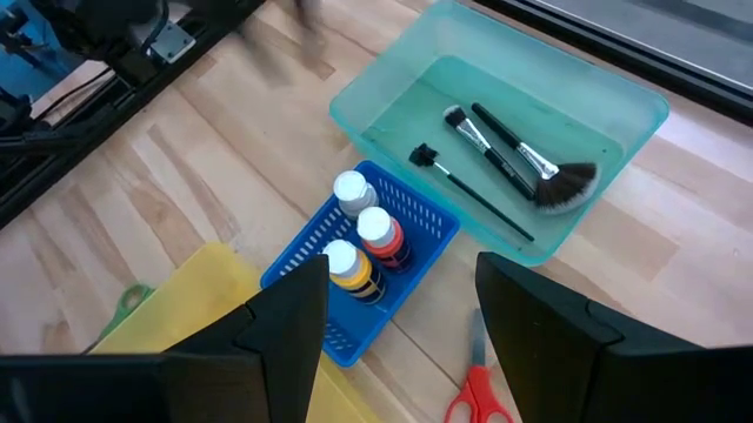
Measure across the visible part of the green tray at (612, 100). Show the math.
Actual span ≈ 25.9 cm
Edge pixels: (396, 39), (603, 192)
Span in pixels = √((603 - 396)² + (192 - 39)²) = 257 px
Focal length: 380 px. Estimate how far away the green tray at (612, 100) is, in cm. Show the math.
Depth = focal length · actual span / span in pixels = 380 · 25.9 / 257 = 38.3 cm
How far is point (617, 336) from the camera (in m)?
0.06
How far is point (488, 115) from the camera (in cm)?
40.8
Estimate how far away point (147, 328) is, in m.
0.37
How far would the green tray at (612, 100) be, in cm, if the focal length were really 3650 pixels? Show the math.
Depth = focal length · actual span / span in pixels = 3650 · 25.9 / 257 = 367.8 cm
